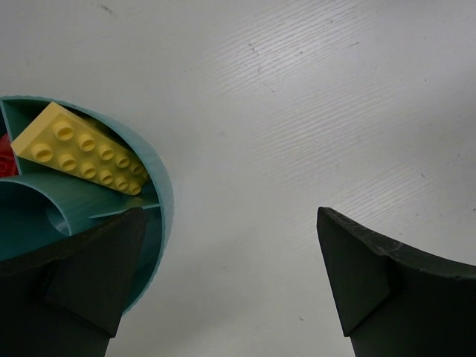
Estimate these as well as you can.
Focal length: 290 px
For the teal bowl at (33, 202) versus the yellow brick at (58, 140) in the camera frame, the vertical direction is down.
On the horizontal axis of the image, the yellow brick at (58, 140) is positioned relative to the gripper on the left.
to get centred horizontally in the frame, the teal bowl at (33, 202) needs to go right.
